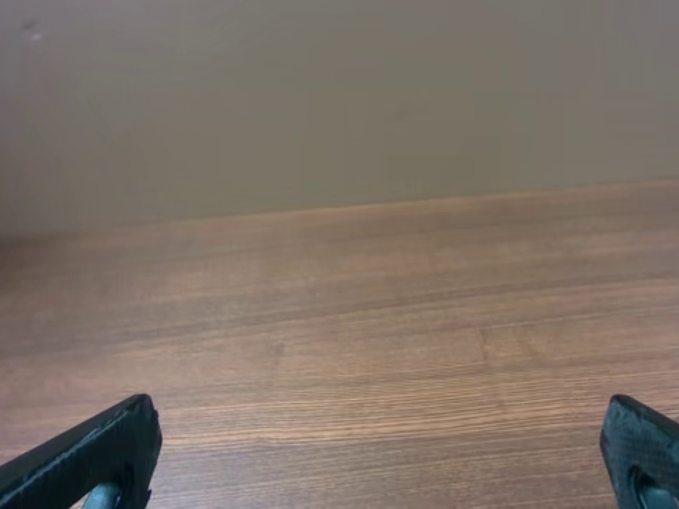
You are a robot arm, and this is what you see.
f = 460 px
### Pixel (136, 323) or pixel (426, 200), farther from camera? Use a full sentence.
Between pixel (136, 323) and pixel (426, 200), the greater distance from the camera belongs to pixel (426, 200).

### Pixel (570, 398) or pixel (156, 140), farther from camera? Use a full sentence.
Between pixel (570, 398) and pixel (156, 140), the greater distance from the camera belongs to pixel (156, 140).

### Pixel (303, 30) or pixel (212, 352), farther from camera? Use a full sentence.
Between pixel (303, 30) and pixel (212, 352), the greater distance from the camera belongs to pixel (303, 30).

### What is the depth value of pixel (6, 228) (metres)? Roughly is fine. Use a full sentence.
The distance from the camera to pixel (6, 228) is 0.68 m.

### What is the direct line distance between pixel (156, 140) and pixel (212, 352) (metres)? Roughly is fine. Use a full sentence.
As the crow flies, pixel (156, 140) to pixel (212, 352) is 0.33 m.

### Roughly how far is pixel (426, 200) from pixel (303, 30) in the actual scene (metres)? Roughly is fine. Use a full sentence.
The 3D distance between pixel (426, 200) and pixel (303, 30) comes to 0.26 m.

